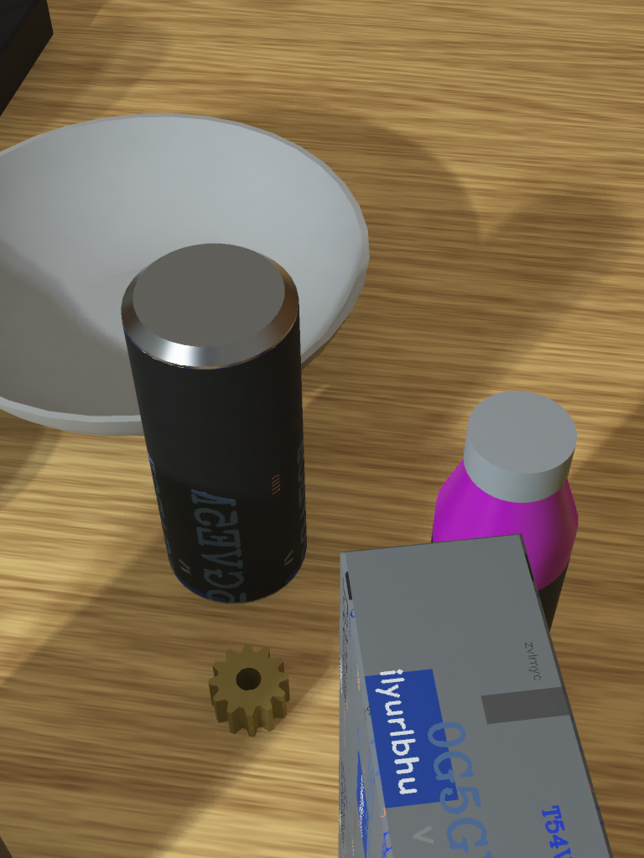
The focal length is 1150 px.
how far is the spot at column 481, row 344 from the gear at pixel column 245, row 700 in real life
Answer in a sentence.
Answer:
The straight-line distance between the gear at pixel column 245, row 700 and the spot at column 481, row 344 is 207 millimetres.
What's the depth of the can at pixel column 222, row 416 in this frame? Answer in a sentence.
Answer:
In camera coordinates, the can at pixel column 222, row 416 has a depth of 341 millimetres.
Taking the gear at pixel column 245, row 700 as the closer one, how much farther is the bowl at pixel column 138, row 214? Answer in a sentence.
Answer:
The additional distance from the camera to the bowl at pixel column 138, row 214, beyond the gear at pixel column 245, row 700, is 169 millimetres.
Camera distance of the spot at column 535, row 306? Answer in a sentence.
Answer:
The spot at column 535, row 306 is at a depth of 528 millimetres.
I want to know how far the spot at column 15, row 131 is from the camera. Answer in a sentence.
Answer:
From the lens, the spot at column 15, row 131 is about 621 millimetres away.
